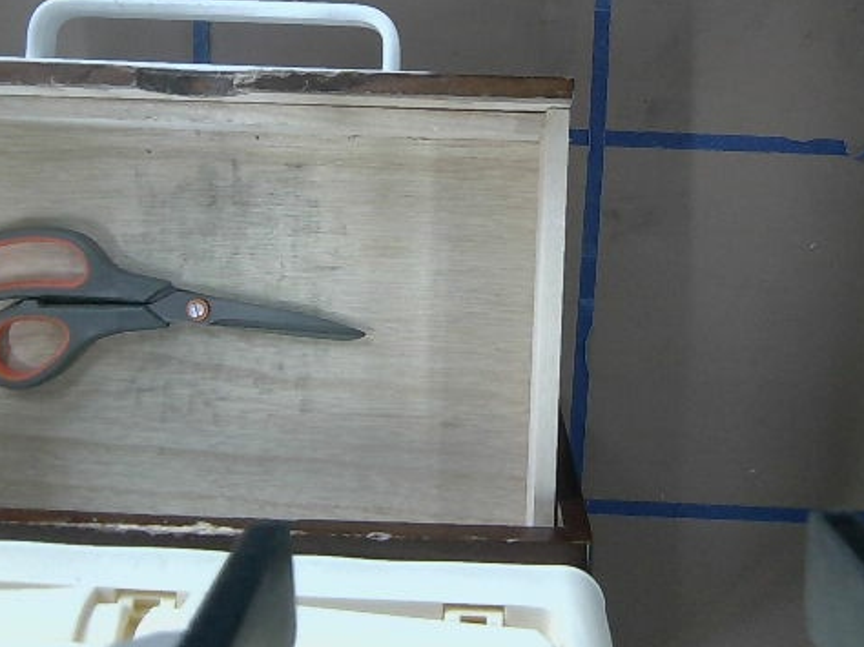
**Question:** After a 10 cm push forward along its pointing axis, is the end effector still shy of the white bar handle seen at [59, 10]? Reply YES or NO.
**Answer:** YES

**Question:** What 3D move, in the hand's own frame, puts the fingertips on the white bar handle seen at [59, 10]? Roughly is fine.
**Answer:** Move the gripper 0.20 m to the left, 0.13 m up and 0.23 m forward.

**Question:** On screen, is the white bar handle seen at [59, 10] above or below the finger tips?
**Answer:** In the image, the white bar handle seen at [59, 10] is above the finger tips.

